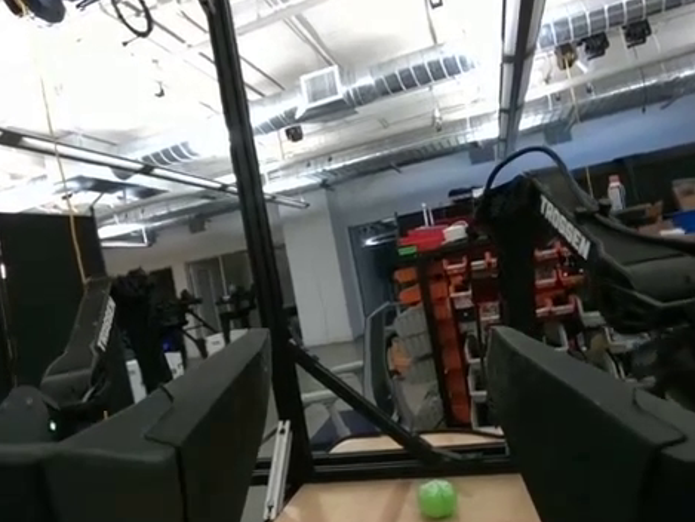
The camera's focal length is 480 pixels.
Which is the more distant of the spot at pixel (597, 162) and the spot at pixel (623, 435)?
The spot at pixel (597, 162)
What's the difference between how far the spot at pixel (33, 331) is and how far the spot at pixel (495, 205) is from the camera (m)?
Around 1.57 meters
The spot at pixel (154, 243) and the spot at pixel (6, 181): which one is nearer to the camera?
The spot at pixel (6, 181)
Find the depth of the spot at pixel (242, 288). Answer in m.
Around 4.83 meters
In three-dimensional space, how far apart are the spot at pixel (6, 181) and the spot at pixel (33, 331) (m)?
Around 2.71 meters
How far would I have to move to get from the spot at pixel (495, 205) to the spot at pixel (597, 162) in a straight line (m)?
Around 4.36 meters
